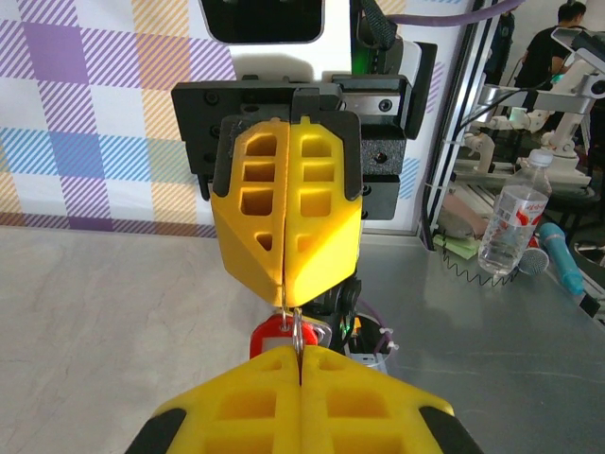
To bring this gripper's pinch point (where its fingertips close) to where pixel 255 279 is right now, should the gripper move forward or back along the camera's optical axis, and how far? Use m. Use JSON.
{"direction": "forward", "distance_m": 0.023}

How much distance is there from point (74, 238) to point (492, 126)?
1.10m

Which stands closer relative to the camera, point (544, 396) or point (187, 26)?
point (544, 396)

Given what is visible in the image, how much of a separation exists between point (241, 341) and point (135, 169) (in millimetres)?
424

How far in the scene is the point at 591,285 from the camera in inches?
25.85

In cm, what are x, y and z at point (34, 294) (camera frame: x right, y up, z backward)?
(-38.0, -9.6, -53.1)

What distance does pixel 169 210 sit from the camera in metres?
0.76

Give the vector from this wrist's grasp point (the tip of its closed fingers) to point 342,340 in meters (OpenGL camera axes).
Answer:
(0.060, -0.116, -0.406)

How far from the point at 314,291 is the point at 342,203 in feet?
0.10

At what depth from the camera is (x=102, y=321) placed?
0.50m

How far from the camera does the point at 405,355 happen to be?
49.7cm

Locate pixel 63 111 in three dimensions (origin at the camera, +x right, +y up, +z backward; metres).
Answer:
(-0.420, 0.211, -0.661)

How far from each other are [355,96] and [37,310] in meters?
0.54

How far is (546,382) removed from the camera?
475 mm

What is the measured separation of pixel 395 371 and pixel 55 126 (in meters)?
0.71

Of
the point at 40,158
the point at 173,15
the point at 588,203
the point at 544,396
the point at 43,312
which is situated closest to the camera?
the point at 544,396

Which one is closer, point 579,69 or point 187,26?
point 187,26

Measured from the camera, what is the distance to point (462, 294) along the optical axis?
0.62m

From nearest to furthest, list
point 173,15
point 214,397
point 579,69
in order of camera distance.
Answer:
1. point 214,397
2. point 173,15
3. point 579,69

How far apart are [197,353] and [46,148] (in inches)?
20.23

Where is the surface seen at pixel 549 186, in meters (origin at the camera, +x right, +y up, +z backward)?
(0.419, 0.069, -0.609)

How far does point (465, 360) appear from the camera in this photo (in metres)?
0.49

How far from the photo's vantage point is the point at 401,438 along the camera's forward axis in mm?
58

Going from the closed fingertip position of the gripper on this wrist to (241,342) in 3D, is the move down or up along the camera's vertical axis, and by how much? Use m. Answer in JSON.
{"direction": "down", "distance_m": 0.116}

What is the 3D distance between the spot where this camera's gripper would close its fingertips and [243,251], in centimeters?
4.0

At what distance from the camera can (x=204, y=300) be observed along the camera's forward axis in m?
0.56

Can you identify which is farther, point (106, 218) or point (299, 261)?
point (106, 218)
